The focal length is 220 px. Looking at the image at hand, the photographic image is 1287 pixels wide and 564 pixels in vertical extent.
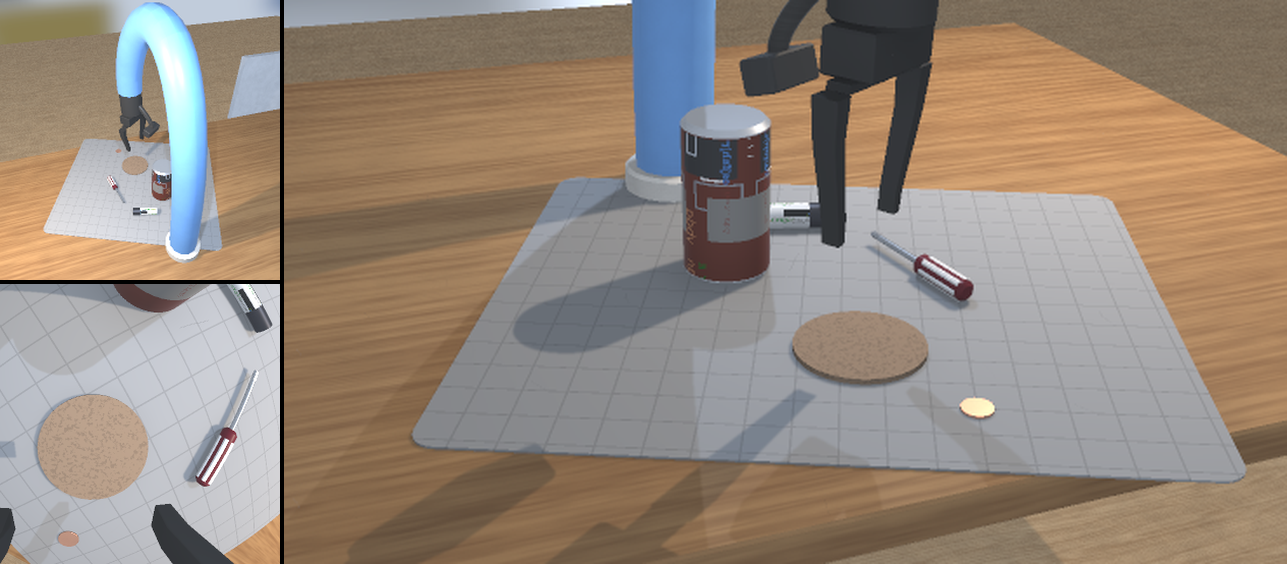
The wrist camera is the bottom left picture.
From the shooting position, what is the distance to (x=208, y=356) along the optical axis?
18.3 centimetres

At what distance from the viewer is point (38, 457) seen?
166mm

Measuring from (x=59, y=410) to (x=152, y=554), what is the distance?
0.19 metres

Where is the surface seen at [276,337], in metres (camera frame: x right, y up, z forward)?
(0.157, 0.092, 0.198)

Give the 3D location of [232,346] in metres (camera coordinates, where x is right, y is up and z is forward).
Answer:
(0.091, 0.071, 0.187)

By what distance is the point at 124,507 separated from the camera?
0.20m

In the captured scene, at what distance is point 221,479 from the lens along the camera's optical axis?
21.5cm

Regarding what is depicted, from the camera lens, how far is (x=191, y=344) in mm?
177

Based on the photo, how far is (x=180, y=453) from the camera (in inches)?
7.71

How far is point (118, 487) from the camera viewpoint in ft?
0.60

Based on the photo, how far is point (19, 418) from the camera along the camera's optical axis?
0.15m

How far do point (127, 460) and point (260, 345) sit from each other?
177mm

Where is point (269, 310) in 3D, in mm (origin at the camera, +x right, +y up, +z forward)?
(150, 119, 190)

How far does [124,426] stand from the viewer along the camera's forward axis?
0.17 m
